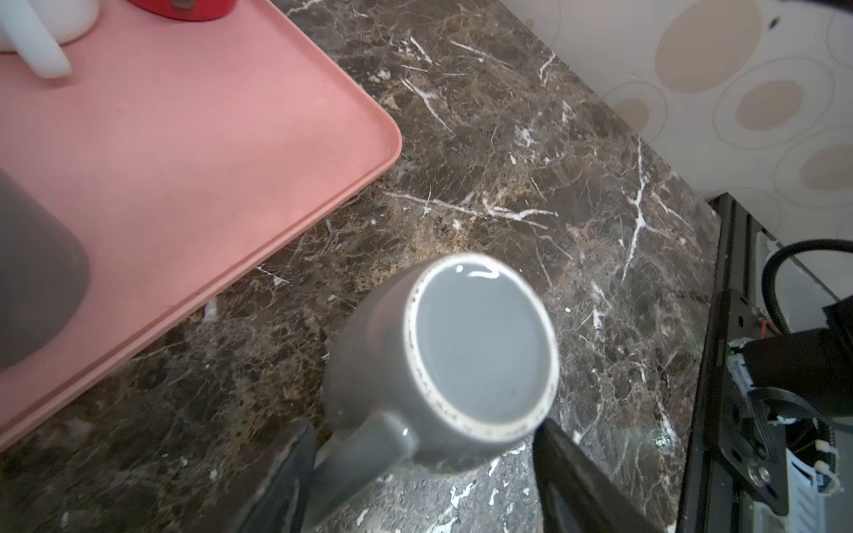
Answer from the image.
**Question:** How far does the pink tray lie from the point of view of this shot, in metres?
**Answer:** I'd estimate 0.179 m.

